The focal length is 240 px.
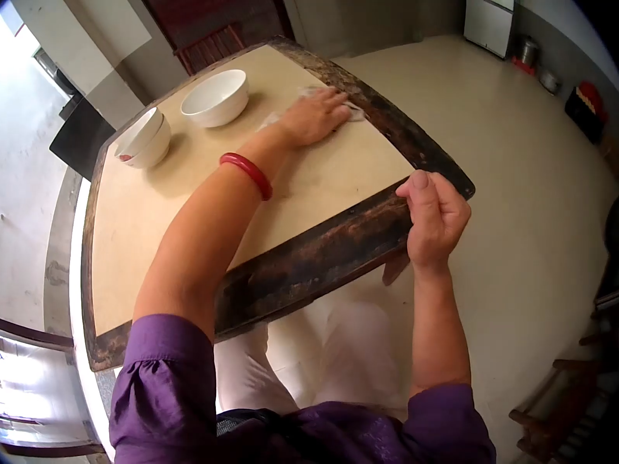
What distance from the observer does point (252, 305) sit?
0.256 m

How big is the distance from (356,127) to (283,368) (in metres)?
0.862

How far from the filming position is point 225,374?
0.422 m

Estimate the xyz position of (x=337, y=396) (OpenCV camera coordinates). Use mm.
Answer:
(65, 341, 407)

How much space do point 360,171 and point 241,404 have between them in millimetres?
509

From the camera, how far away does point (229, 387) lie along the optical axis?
0.410 meters

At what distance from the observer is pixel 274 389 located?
0.452 metres

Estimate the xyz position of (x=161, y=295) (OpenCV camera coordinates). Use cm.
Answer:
(-11.5, 5.0, 15.6)

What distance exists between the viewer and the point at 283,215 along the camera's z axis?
0.290 m

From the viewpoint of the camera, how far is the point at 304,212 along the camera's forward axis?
286 millimetres

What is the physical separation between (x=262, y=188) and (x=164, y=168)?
300 mm

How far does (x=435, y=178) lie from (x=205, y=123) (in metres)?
0.362

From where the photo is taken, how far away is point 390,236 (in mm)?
256

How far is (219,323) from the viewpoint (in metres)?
0.257

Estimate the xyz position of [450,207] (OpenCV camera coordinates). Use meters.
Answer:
(0.123, -0.020, 0.179)

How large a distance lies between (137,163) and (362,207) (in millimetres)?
400

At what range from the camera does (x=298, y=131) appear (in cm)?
27.8
